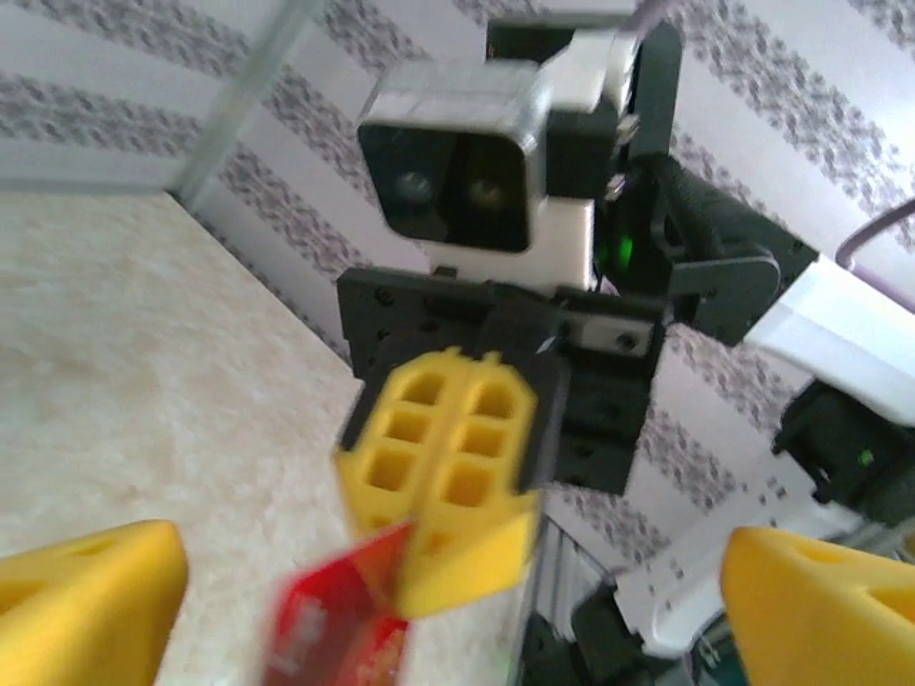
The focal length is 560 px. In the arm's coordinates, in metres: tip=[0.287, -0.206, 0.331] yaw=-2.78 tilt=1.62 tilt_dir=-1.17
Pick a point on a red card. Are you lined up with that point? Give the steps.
Red card: pixel (338, 623)
Going straight down, the gripper lands at: (341, 658)
Gap right in the image ≈ -0.002 m
Gap up in the image ≈ 0.005 m
Image right, in the arm's axes = (cos(yaw), sin(yaw)) = (cos(-2.78), sin(-2.78)) = (-0.935, -0.354)
Image up, in the arm's axes = (-sin(yaw), cos(yaw)) = (0.354, -0.935)
Move = gap right · image right + gap up · image up = -0.002 · (-0.935, -0.354) + 0.005 · (0.354, -0.935) = (0.004, -0.004) m
New position = tip + move = (0.287, -0.206) + (0.004, -0.004) = (0.291, -0.210) m
Length of the move = √(0.004² + (-0.004)²) = 0.006 m
Lined up (within 0.02 m)? 0.006 < 0.02, so yes
